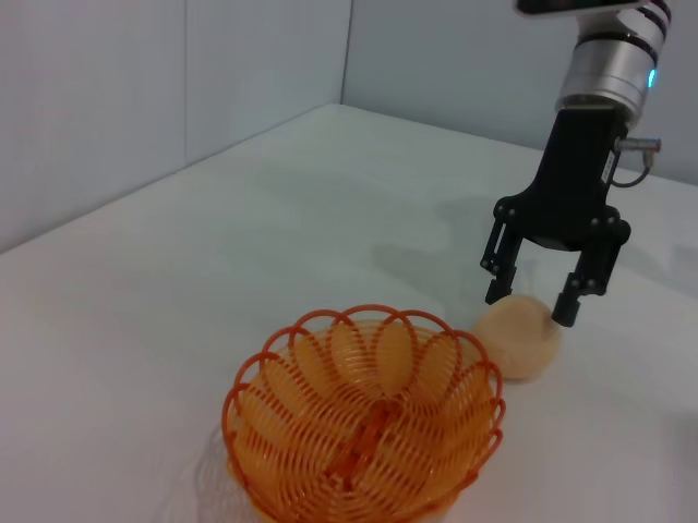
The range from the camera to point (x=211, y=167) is 73.3 cm.
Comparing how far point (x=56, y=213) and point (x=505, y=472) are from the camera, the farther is point (x=56, y=213).
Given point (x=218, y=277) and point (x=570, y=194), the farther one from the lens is point (x=218, y=277).
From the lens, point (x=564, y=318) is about 44.7 cm away.
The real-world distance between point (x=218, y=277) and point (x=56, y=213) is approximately 15.9 cm.
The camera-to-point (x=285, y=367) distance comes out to 41.5 cm.
